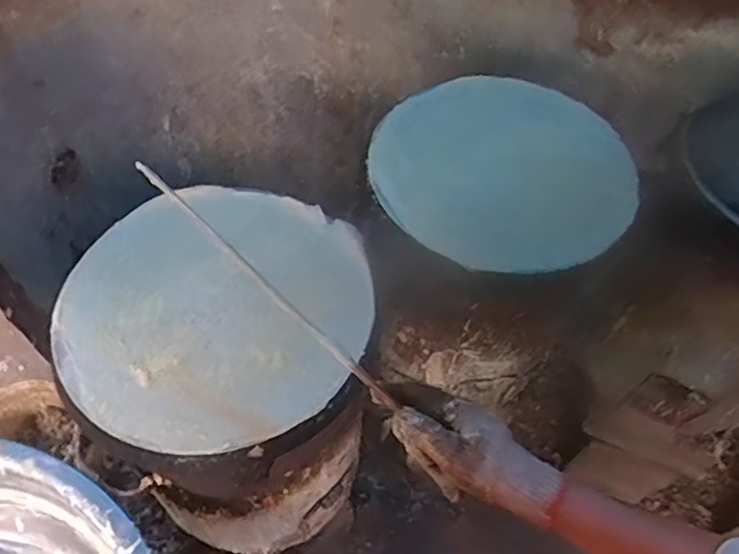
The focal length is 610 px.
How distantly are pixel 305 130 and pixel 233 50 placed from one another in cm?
26.4

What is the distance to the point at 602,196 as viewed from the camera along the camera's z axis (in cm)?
84.1

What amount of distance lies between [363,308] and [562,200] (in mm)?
329

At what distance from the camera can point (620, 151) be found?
2.821 ft

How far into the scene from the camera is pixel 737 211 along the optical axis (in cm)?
78.3

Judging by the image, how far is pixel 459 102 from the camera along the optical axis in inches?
35.55

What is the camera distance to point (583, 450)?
1.305 metres

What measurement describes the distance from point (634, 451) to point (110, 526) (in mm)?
974

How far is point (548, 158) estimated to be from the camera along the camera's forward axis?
820 mm

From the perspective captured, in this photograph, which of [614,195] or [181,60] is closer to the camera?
[614,195]

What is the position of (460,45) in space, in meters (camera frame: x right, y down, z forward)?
(0.170, -0.435, 1.145)

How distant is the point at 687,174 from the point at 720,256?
0.115 m

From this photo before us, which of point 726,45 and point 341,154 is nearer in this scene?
point 726,45

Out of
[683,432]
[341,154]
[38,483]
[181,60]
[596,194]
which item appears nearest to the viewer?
[38,483]

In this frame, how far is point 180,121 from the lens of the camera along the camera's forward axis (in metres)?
1.334

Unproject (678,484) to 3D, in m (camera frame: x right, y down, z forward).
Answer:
(0.690, 0.464, 1.379)

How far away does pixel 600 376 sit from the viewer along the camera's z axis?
1.144 meters

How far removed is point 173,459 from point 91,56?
99.9cm

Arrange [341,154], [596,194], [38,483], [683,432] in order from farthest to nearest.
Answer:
[341,154], [683,432], [596,194], [38,483]

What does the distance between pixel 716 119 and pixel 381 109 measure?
0.697 metres

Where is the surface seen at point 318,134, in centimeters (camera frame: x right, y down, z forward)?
(-12.4, -34.3, 145.7)

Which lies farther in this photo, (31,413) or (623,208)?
(31,413)

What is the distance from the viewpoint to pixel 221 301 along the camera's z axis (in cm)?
71.7
